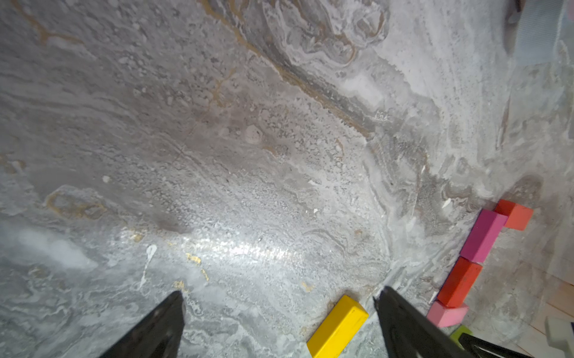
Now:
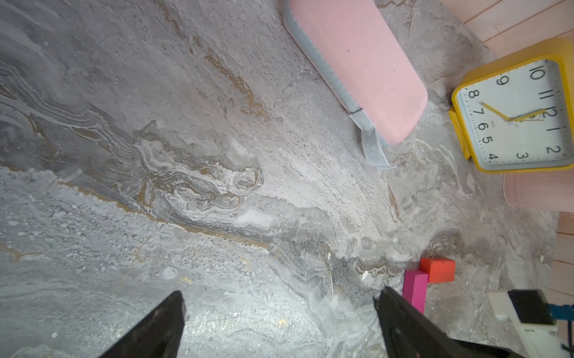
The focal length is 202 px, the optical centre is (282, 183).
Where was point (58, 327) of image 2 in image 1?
[111, 169]
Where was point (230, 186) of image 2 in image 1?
[346, 25]
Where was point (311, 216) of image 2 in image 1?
[422, 110]
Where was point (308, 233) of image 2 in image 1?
[412, 132]
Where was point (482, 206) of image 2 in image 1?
[573, 159]
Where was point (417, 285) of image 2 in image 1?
[494, 226]
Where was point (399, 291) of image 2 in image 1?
[468, 229]
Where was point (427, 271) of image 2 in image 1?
[506, 214]
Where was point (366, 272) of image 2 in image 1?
[449, 200]
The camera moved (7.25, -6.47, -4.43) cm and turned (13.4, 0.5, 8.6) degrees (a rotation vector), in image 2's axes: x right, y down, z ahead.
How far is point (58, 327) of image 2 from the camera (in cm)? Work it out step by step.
Same point in image 1: (111, 169)
Lens distortion: small, but non-square pixels can throw off triangulation
Estimated depth ≈ 13.9 cm
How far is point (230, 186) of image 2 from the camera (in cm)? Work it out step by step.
Same point in image 1: (346, 25)
Lens distortion: small, but non-square pixels can throw off triangulation
Estimated depth ≈ 18.1 cm
